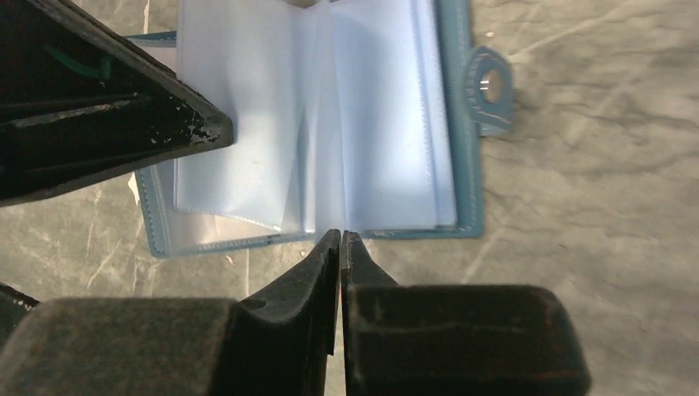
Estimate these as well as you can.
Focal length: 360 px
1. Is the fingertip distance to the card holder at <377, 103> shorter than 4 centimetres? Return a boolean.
False
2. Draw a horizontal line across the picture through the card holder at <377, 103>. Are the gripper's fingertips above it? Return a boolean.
False
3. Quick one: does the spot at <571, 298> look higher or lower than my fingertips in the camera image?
Lower
